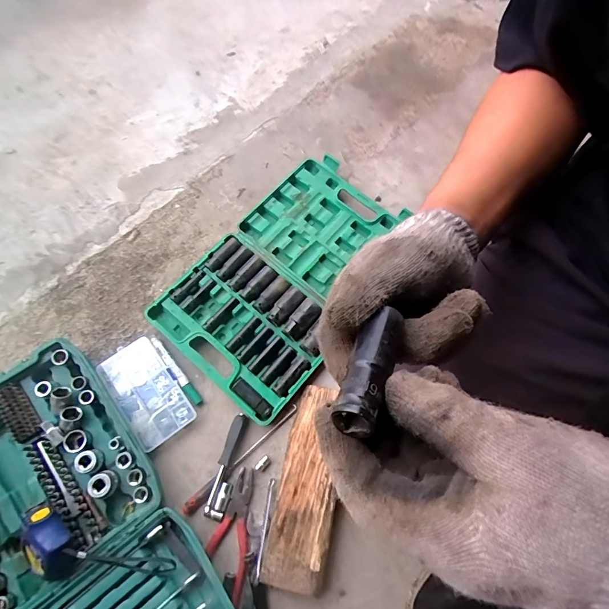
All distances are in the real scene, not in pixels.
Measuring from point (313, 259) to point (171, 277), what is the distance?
10.87 inches

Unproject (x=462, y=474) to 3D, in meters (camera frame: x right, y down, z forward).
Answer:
(0.070, 0.076, 0.161)

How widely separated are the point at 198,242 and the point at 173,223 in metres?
0.07

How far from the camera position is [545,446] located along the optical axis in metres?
0.14

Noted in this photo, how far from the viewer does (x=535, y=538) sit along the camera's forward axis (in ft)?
0.44

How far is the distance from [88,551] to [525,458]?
1.980ft

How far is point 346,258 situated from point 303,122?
0.36 metres

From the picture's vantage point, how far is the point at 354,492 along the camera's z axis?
0.534ft

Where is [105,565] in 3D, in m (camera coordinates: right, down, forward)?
(-0.279, 0.366, 0.505)

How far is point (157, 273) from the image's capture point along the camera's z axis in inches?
27.71

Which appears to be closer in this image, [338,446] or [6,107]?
[338,446]

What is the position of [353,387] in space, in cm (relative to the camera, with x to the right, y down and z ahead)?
(2.4, 4.1, 17.8)

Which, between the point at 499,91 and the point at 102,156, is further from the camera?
the point at 102,156

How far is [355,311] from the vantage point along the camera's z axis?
20.6cm

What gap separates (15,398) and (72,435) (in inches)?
4.30

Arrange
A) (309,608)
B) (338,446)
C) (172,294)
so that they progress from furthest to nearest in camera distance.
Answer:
1. (172,294)
2. (309,608)
3. (338,446)

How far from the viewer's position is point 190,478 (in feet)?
1.92

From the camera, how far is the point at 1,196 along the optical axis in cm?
82.0

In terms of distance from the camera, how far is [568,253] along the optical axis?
0.33 meters

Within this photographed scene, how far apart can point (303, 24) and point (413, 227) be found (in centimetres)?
108.5

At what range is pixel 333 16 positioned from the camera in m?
1.02

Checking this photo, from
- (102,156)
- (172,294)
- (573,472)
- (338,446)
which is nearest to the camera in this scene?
(573,472)

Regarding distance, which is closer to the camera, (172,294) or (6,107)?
(172,294)
